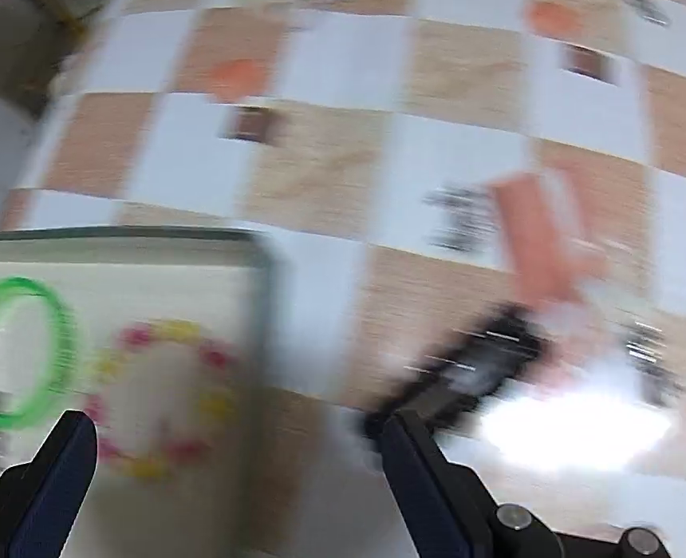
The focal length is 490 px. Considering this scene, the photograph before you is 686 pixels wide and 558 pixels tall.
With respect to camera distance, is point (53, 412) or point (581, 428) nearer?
point (581, 428)

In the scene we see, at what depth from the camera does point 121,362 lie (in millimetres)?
199

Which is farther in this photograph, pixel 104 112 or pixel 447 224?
pixel 104 112

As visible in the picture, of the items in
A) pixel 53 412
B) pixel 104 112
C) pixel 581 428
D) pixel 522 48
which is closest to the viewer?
pixel 581 428

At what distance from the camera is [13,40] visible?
0.948 m

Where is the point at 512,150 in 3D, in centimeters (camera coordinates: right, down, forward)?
(7.9, -5.7, 20.9)

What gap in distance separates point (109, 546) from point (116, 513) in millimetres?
17

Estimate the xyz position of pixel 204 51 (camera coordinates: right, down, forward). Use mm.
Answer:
(-73, -130, 249)

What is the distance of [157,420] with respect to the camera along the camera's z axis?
0.623 ft

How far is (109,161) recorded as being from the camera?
23.7 centimetres

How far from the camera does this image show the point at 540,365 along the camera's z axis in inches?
7.22

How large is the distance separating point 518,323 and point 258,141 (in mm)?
143

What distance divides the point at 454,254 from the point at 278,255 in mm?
75

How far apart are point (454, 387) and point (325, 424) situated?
5.2cm

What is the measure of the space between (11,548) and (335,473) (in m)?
0.140

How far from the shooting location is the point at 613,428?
0.171 m

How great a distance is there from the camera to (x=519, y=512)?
3.09 inches

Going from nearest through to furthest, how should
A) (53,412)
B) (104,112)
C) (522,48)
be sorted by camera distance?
1. (53,412)
2. (522,48)
3. (104,112)

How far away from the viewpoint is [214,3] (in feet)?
0.853

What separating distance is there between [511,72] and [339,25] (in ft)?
0.310

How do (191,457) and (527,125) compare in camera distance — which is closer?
(191,457)

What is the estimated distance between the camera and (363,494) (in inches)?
7.04

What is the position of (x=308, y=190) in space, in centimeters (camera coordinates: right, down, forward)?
(-1.5, -3.9, 21.7)
